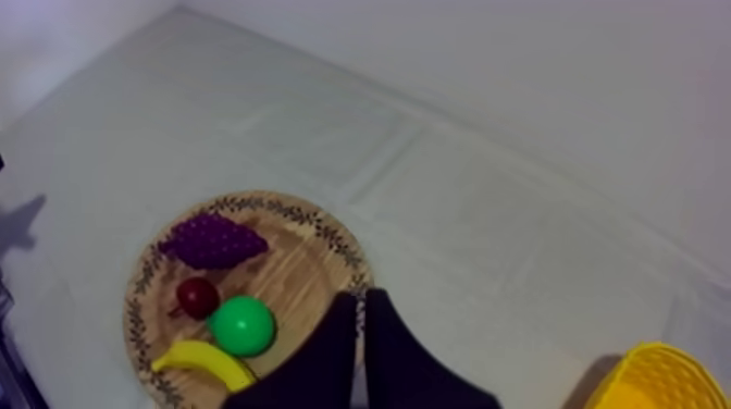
In this picture, how far from the camera is the surface at (120, 234)?
a. 51cm
b. 96cm
c. 14cm
d. 27cm
a
How far is the pear at (242, 325) from where the picture was taken?
a. 39cm
b. 19cm
c. 82cm
a
From the pear at (242, 325), how far is the surface at (545, 263)?
a. 24cm
b. 36cm
c. 16cm
d. 56cm
b
how far away is the basket at (664, 380) from the camera in this shot
a. 69cm
b. 37cm
b
